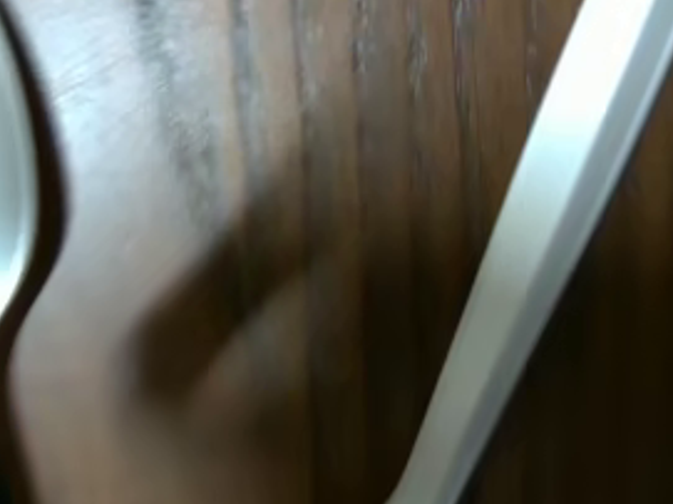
Would you say point (x=641, y=311) sits under 0.06 metres away from the camera?
no
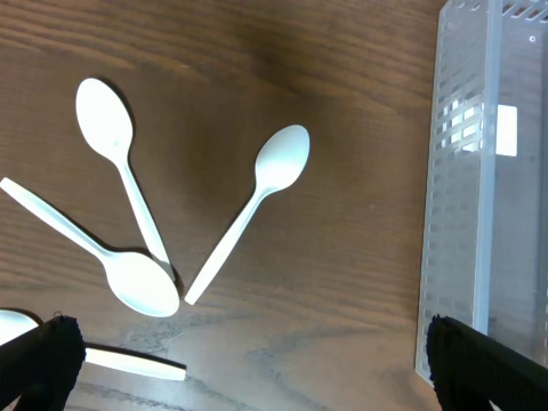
Would you say point (x=378, y=388) sits under 0.5 metres away from the camera?
yes
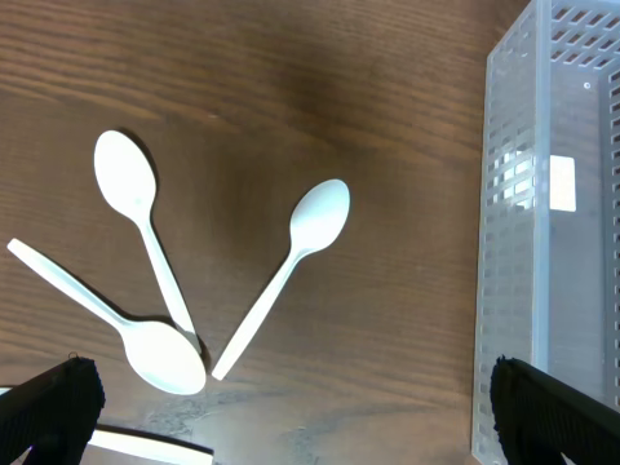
Would you say point (x=56, y=163) sits under 0.2 metres away from the camera?
no
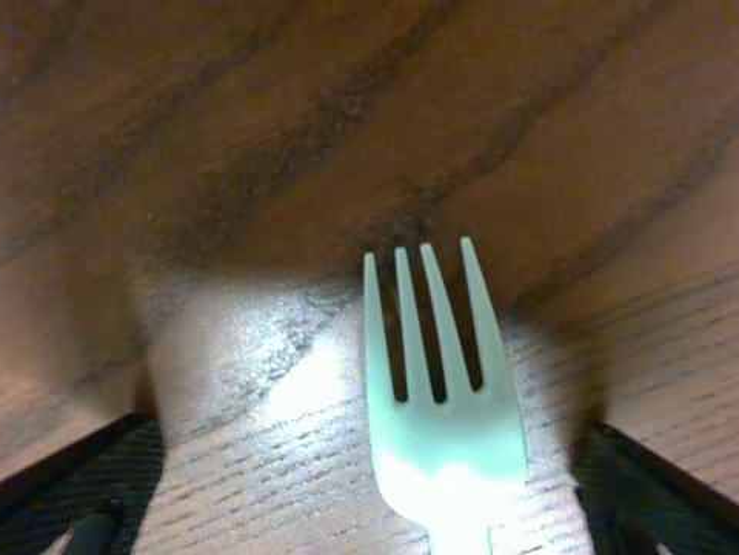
Would you say point (x=505, y=225) sits under 0.04 metres away from the camera?
no
